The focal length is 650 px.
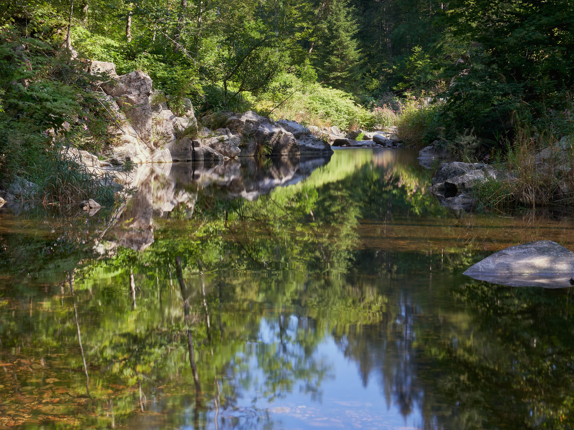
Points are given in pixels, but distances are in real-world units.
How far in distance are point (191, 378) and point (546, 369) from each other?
6.38ft

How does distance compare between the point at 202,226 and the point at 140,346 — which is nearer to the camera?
the point at 140,346

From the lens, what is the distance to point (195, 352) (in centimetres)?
386

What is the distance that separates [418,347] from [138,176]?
39.3ft

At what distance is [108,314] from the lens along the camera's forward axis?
4.57 m

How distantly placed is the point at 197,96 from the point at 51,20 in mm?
8244

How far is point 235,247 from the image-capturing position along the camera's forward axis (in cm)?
721

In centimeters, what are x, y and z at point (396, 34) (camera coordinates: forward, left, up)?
(4677, -798, 1319)

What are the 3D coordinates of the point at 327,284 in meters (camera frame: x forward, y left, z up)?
(5.51, -0.35, -0.60)

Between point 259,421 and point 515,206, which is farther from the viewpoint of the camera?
point 515,206

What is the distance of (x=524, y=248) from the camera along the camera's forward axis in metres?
6.07

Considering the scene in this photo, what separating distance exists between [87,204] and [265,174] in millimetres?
7248

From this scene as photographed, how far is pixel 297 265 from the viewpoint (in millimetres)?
6324

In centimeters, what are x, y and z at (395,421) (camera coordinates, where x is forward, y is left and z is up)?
(302, -51, -97)

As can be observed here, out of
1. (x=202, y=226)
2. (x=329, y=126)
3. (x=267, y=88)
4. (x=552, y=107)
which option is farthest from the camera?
(x=329, y=126)

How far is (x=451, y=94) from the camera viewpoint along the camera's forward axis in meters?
15.9

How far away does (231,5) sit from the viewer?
26265 mm

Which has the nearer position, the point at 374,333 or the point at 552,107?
the point at 374,333

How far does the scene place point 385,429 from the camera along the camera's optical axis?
2.96m

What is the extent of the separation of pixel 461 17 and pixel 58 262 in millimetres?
13158

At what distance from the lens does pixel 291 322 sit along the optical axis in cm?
451

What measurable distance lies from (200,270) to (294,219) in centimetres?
350

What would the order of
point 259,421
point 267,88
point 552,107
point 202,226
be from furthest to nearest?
point 267,88 > point 552,107 > point 202,226 > point 259,421
